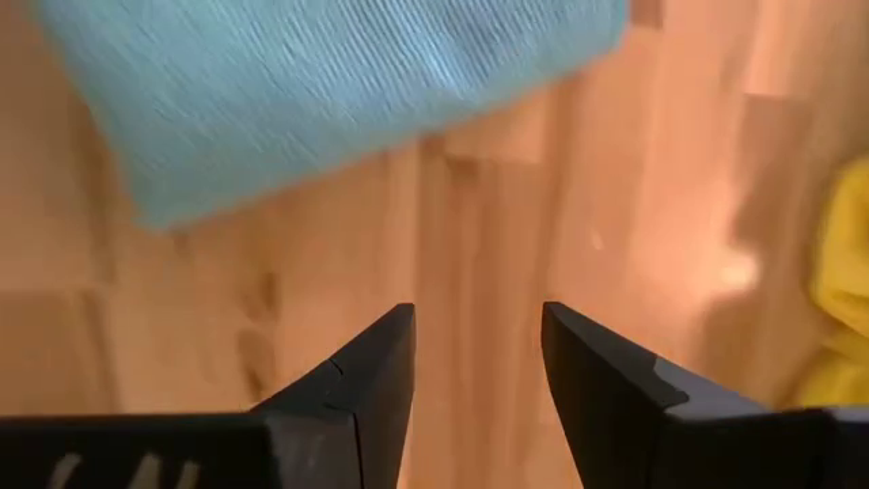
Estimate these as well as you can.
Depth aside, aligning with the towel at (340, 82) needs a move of 3.8 centimeters left and 5.5 centimeters up.
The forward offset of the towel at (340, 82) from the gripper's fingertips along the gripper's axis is 3.2 centimeters.
